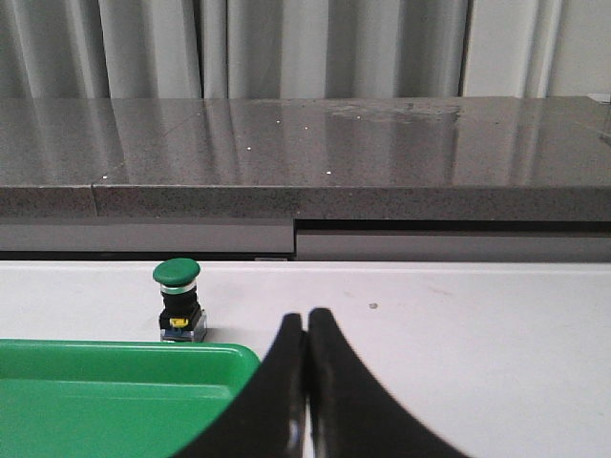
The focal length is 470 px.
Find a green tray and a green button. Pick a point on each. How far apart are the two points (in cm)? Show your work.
Green tray: pixel (105, 400), depth ≈ 36.0 cm
Green button: pixel (179, 271), depth ≈ 39.1 cm
Offset in the image plane ≈ 10.5 cm
Depth offset = 39.1 - 36.0 = 3.1 cm
Straight-line distance = √(offset in the image plane² + depth offset²) = √(10.5² + 3.1²) = 10.9 cm
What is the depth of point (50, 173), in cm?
56.9
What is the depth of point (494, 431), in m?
0.331
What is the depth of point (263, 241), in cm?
56.4
